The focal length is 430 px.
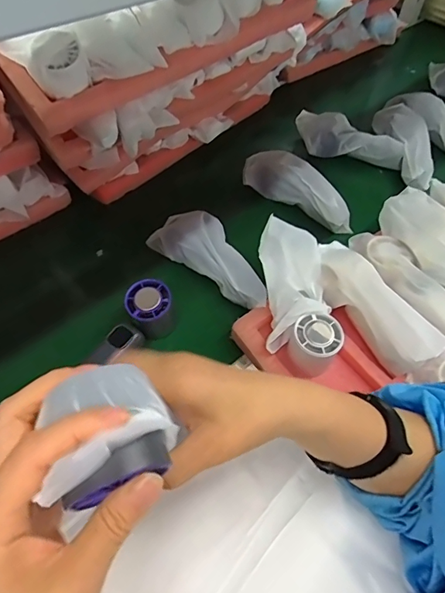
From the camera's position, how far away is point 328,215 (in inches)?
24.19

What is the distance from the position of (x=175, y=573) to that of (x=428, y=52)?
136.0cm

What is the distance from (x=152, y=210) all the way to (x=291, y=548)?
0.62 meters

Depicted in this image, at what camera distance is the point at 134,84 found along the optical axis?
51.3cm

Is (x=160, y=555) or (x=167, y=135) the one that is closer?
(x=160, y=555)

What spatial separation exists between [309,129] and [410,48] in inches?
29.09

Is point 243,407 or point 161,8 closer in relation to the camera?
point 243,407

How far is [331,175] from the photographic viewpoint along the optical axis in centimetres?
76.8

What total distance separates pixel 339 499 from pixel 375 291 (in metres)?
0.22

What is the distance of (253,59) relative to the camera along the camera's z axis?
0.65m

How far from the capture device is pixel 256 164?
66.7 centimetres

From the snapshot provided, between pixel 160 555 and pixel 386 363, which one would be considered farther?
pixel 386 363

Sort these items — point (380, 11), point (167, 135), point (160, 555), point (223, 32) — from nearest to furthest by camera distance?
point (160, 555)
point (223, 32)
point (167, 135)
point (380, 11)

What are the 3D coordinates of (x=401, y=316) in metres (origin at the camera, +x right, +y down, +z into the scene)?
(0.193, 0.021, 0.466)

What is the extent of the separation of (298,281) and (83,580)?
1.243ft

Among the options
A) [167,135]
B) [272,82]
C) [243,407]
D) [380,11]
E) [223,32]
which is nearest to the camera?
[243,407]

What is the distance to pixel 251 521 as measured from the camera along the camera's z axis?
0.38m

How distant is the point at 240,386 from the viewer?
0.923ft

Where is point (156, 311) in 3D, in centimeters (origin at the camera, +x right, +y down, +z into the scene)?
(-7.5, 1.7, 49.1)

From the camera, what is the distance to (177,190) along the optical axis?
831 millimetres

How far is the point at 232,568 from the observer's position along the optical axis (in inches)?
14.34

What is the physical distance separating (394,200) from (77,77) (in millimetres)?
409

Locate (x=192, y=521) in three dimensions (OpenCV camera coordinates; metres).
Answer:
(-0.025, 0.190, 0.377)
